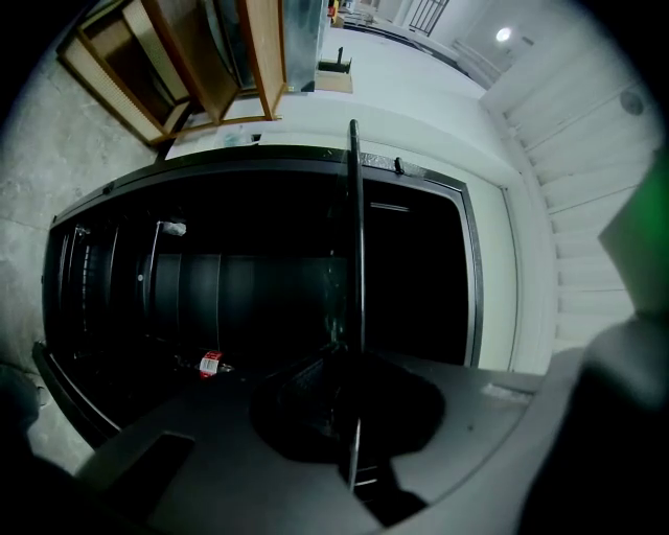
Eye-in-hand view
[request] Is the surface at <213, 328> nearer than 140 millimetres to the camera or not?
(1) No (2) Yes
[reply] 1
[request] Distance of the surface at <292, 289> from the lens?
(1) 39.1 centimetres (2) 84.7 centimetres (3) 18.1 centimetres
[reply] 1
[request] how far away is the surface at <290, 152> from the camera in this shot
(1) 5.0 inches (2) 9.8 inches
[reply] 1
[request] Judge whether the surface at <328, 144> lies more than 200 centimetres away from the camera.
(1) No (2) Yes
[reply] 1
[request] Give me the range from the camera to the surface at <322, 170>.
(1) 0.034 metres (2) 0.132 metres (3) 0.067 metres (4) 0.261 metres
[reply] 2
